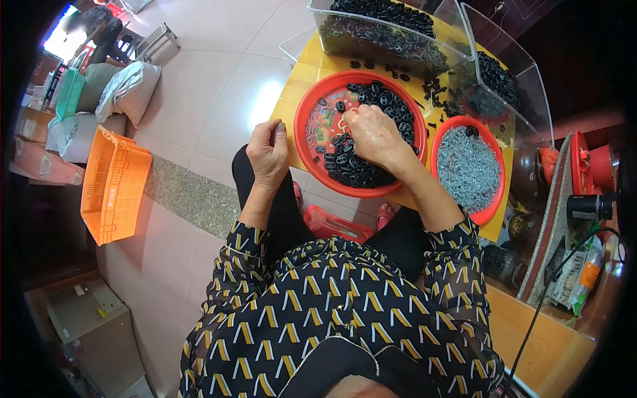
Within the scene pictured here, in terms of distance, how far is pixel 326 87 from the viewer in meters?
0.35

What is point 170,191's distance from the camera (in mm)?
906

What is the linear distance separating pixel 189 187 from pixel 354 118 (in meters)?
0.96

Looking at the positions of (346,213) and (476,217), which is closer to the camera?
(476,217)

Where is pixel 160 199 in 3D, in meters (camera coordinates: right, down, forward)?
(-0.921, 0.012, 0.902)

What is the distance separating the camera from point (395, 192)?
346mm

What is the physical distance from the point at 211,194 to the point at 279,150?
74.3 centimetres

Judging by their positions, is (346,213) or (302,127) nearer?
(302,127)

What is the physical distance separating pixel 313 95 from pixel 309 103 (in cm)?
1.8

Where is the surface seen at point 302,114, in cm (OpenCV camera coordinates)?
(-3.4, -14.7, 34.2)

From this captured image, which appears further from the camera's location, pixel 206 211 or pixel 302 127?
pixel 206 211

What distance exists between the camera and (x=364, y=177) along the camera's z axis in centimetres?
34.5

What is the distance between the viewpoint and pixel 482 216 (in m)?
0.35

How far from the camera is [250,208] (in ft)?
1.08

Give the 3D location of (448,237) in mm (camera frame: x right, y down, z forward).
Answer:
(188, 60, 257)

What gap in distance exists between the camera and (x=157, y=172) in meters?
0.93

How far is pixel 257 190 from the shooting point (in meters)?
0.33

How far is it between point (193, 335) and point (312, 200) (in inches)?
29.22

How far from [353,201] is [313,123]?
588mm

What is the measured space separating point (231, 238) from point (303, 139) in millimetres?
212

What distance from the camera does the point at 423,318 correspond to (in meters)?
0.17
